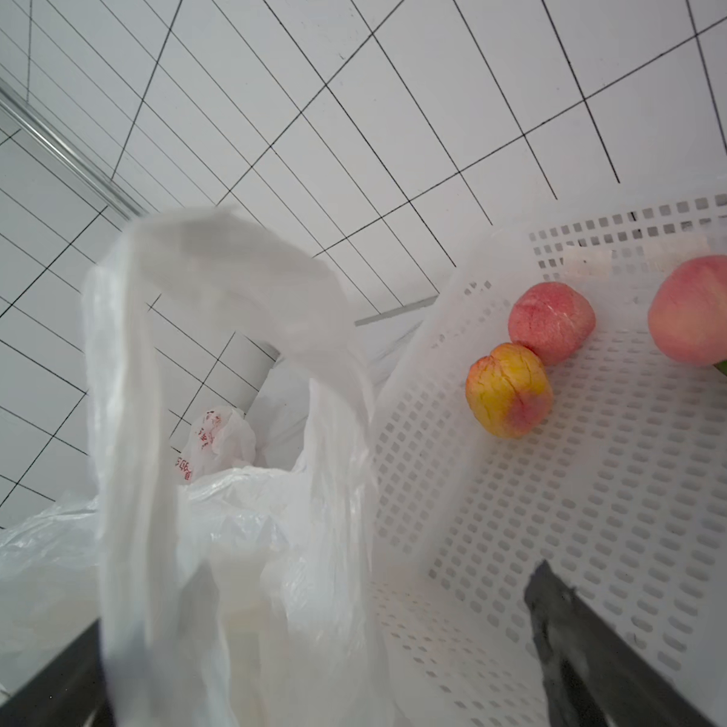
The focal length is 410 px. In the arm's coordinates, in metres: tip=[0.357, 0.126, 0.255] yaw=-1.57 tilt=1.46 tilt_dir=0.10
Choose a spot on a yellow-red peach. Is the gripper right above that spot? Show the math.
Yellow-red peach: at (509, 389)
Where the gripper would land: (352, 595)
Error right in the picture ≈ 0.023 m
Error up in the picture ≈ 0.210 m
Picture right, in the arm's axes = (cos(yaw), sin(yaw)) = (cos(-1.57), sin(-1.57)) = (0.001, -1.000)
Picture up, in the arm's axes = (-sin(yaw), cos(yaw)) = (1.000, 0.001)
Move = error right × picture right + error up × picture up = 0.023 × (0.001, -1.000) + 0.210 × (1.000, 0.001) = (0.210, -0.023) m
Goal = tip + move = (0.357, 0.126) + (0.210, -0.023) = (0.567, 0.103) m
Length of the move = √(0.210² + (-0.023)²) = 0.211 m
Lined up (within 0.02 m)? 0.211 ≥ 0.02, so no
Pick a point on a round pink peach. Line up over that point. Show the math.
Round pink peach: at (715, 311)
Where the gripper would land: (352, 595)
Error right in the picture ≈ 0.152 m
Error up in the picture ≈ 0.172 m
Picture right, in the arm's axes = (cos(yaw), sin(yaw)) = (cos(-1.57), sin(-1.57)) = (0.001, -1.000)
Picture up, in the arm's axes = (-sin(yaw), cos(yaw)) = (1.000, 0.001)
Move = error right × picture right + error up × picture up = 0.152 × (0.001, -1.000) + 0.172 × (1.000, 0.001) = (0.172, -0.152) m
Goal = tip + move = (0.357, 0.126) + (0.172, -0.152) = (0.529, -0.026) m
Length of the move = √(0.172² + (-0.152)²) = 0.230 m
Lined up before moving (within 0.02 m)? 0.230 ≥ 0.02, so no
